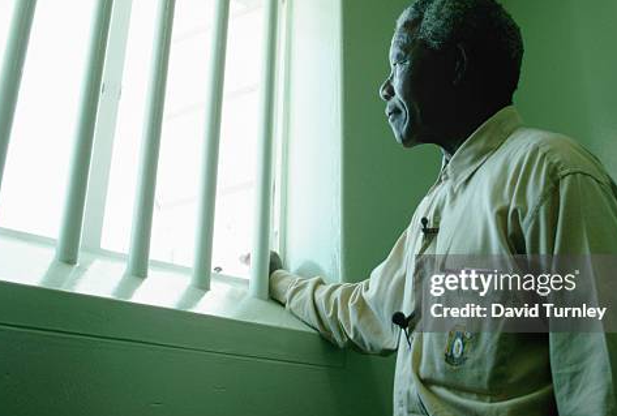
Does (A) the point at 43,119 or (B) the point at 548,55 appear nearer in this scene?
(A) the point at 43,119

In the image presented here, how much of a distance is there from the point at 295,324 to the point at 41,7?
95 cm

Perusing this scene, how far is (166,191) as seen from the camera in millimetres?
1561

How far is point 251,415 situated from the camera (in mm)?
1152

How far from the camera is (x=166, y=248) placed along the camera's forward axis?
1479mm

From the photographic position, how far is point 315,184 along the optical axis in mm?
1567

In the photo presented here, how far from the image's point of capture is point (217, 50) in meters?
1.42

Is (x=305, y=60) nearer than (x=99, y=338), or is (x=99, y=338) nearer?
(x=99, y=338)

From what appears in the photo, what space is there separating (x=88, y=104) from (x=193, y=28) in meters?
0.67

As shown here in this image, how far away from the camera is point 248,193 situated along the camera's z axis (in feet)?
5.41

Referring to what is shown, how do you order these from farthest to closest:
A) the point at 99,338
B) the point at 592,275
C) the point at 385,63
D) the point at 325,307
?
the point at 385,63 → the point at 325,307 → the point at 99,338 → the point at 592,275

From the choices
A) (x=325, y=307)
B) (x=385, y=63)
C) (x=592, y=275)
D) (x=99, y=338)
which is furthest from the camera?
(x=385, y=63)

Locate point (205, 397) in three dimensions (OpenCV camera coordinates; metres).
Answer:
(-0.18, 0.34, 1.11)

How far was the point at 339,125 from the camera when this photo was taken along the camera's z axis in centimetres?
155

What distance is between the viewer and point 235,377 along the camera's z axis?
1157 millimetres

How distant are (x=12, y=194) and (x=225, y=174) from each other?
56cm

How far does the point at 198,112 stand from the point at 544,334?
3.66 feet

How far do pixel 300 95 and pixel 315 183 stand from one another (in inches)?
11.4

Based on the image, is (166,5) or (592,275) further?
(166,5)

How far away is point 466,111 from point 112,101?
82 cm

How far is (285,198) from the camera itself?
5.39 feet

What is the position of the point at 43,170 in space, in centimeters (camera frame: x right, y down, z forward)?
(-57, -8, 137)

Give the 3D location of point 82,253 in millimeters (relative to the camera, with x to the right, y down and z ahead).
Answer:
(-461, 93, 1291)
